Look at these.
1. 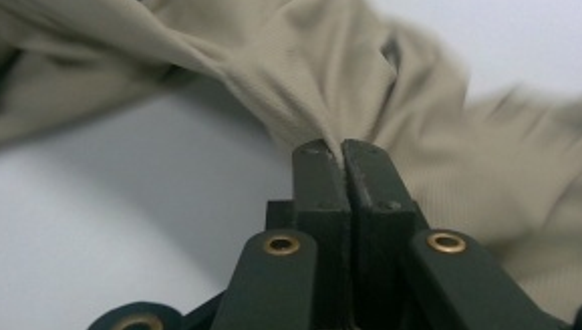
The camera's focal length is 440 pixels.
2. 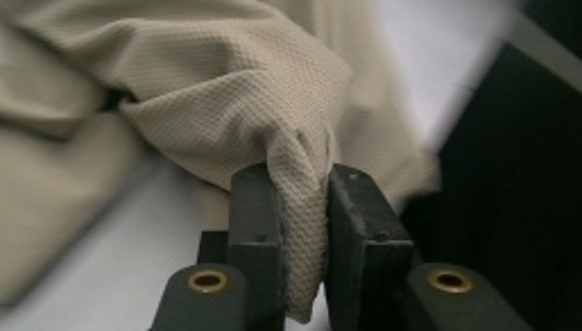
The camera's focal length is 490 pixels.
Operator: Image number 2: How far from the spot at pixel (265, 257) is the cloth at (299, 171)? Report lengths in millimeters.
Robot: 27 millimeters
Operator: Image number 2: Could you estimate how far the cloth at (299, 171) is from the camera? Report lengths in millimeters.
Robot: 97 millimeters
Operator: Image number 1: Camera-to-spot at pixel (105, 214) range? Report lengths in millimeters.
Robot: 176 millimeters
